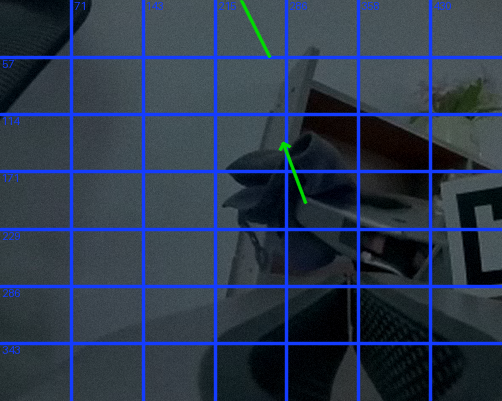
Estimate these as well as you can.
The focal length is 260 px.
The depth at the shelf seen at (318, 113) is 0.330m.
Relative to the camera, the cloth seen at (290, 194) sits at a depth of 0.208m.
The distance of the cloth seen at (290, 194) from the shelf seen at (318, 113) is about 0.177m.
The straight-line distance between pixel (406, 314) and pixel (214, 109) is 0.387m.
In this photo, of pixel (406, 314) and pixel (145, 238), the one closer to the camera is pixel (406, 314).
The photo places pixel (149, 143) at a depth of 0.383m.
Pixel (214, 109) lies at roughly 0.397m from the camera.
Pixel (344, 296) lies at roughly 0.104m from the camera.
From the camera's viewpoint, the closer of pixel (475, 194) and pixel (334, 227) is pixel (475, 194).
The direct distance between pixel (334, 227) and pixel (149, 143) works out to 0.307m.
